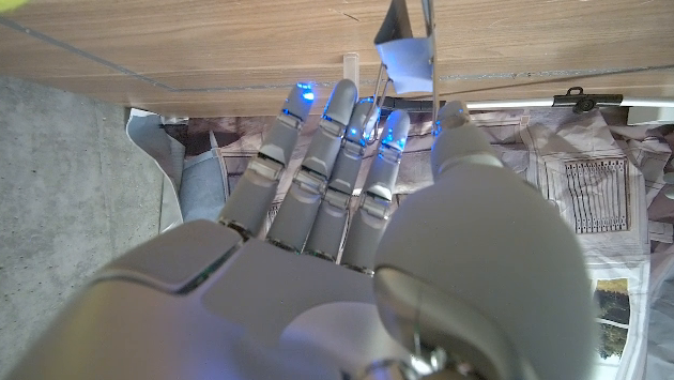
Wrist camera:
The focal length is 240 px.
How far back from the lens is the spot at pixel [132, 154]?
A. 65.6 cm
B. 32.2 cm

A.

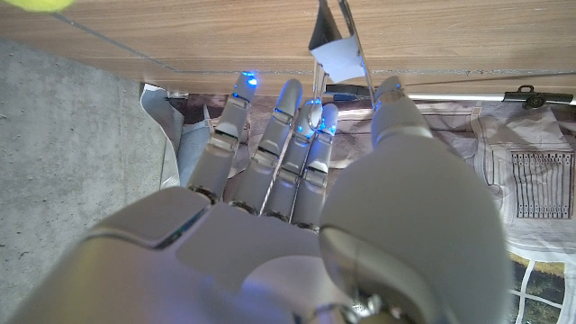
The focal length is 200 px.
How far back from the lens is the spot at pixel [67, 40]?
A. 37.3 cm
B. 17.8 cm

A.

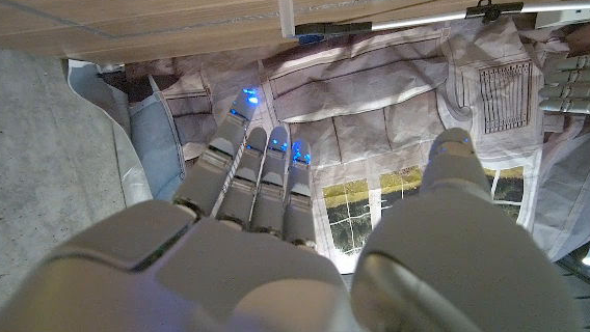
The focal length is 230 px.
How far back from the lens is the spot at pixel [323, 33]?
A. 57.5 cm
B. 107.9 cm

A.

